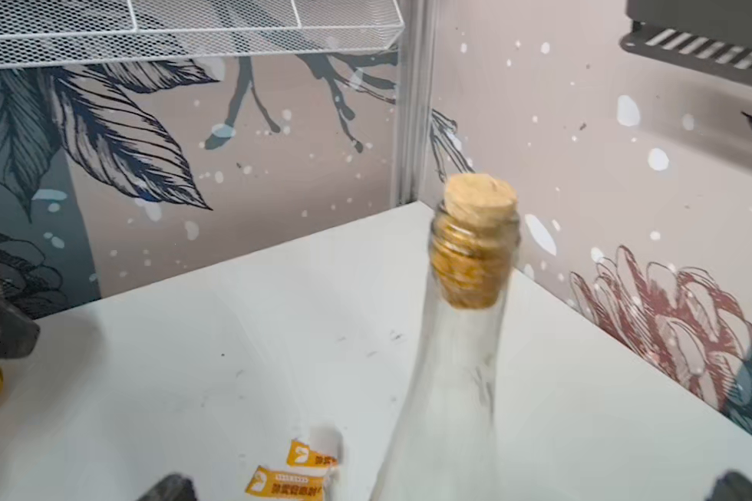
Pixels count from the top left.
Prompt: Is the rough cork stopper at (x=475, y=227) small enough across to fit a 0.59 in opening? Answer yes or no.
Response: No

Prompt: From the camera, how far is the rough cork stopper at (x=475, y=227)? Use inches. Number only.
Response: 6.0

